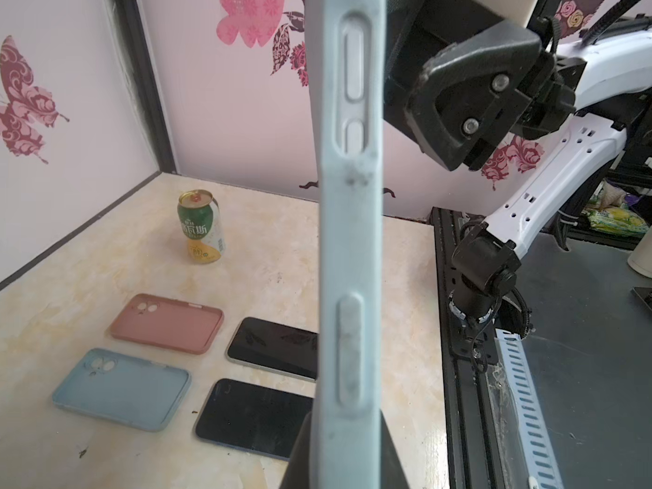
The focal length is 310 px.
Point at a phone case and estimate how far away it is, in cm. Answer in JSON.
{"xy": [159, 321], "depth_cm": 48.0}
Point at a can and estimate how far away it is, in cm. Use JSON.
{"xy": [199, 208], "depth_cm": 52.0}
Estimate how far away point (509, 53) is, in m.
0.135
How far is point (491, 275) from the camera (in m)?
0.443
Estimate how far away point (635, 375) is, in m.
0.491
